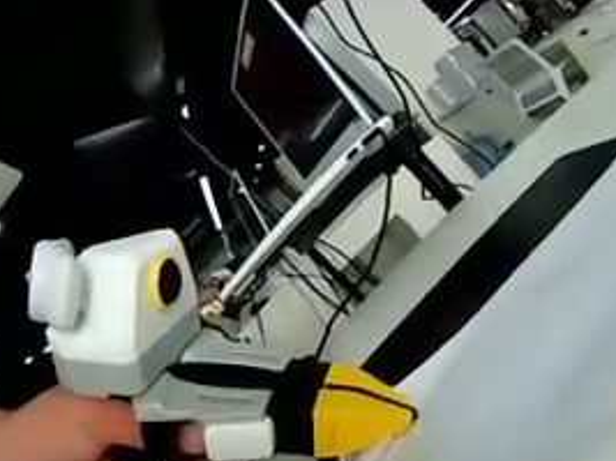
Is point <531, 187> less than 20 cm out from the lens?
[A] Yes [B] No
B
Checking: how far is point <372, 390> from my camera right now?
[A] 22.3 cm [B] 33.7 cm [C] 51.0 cm [D] 77.1 cm
A
which of point <474, 127> and point <266, 61> does the camera see from farther away
[A] point <266, 61> [B] point <474, 127>
B
Between point <266, 61> and point <372, 390>, what's the distance?
[A] 52.7 cm [B] 94.3 cm
A
Guess how far point <344, 422> is from the lens.
[A] 208.8 cm [B] 20.6 cm [C] 44.6 cm [D] 96.5 cm
B
